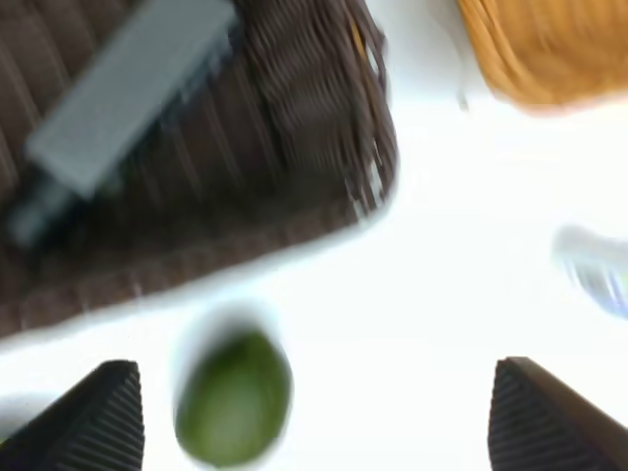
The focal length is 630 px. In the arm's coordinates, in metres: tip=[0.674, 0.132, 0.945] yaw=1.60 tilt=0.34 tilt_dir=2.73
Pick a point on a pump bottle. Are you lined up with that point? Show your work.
Pump bottle: pixel (119, 90)
Where the gripper would land: (260, 273)
Gap right in the image ≈ -0.055 m
Gap up in the image ≈ 0.073 m
Image right, in the arm's axes = (cos(yaw), sin(yaw)) = (cos(1.60), sin(1.60)) = (-0.029, 1.000)
Image up, in the arm's axes = (-sin(yaw), cos(yaw)) = (-1.000, -0.029)
Move = gap right × image right + gap up × image up = -0.055 × (-0.029, 1.000) + 0.073 × (-1.000, -0.029) = (-0.071, -0.057) m
New position = tip + move = (0.674, 0.132) + (-0.071, -0.057) = (0.603, 0.075) m
Distance to move = √((-0.071)² + (-0.057)²) = 0.091 m
Lined up (within 0.02 m)? 0.091 ≥ 0.02, so no
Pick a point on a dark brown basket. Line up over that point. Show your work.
Dark brown basket: pixel (305, 126)
Where the gripper would land: (260, 273)
Gap right in the image ≈ 0.027 m
Gap up in the image ≈ 0.060 m
Image right, in the arm's axes = (cos(yaw), sin(yaw)) = (cos(1.60), sin(1.60)) = (-0.029, 1.000)
Image up, in the arm's axes = (-sin(yaw), cos(yaw)) = (-1.000, -0.029)
Move = gap right × image right + gap up × image up = 0.027 × (-0.029, 1.000) + 0.060 × (-1.000, -0.029) = (-0.061, 0.025) m
New position = tip + move = (0.674, 0.132) + (-0.061, 0.025) = (0.613, 0.157) m
Distance to move = √((-0.061)² + 0.025²) = 0.066 m
Lined up before the move (within 0.02 m)? 0.066 ≥ 0.02, so no
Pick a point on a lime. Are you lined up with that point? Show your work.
Lime: pixel (233, 397)
Where the gripper would land: (260, 273)
Gap right in the image ≈ -0.009 m
Gap up in the image ≈ -0.071 m
Image right, in the arm's axes = (cos(yaw), sin(yaw)) = (cos(1.60), sin(1.60)) = (-0.029, 1.000)
Image up, in the arm's axes = (-sin(yaw), cos(yaw)) = (-1.000, -0.029)
Move = gap right × image right + gap up × image up = -0.009 × (-0.029, 1.000) + (-0.071) × (-1.000, -0.029) = (0.071, -0.007) m
New position = tip + move = (0.674, 0.132) + (0.071, -0.007) = (0.745, 0.125) m
Distance to move = √(0.071² + (-0.007)²) = 0.071 m
Lined up (within 0.02 m)? 0.071 ≥ 0.02, so no
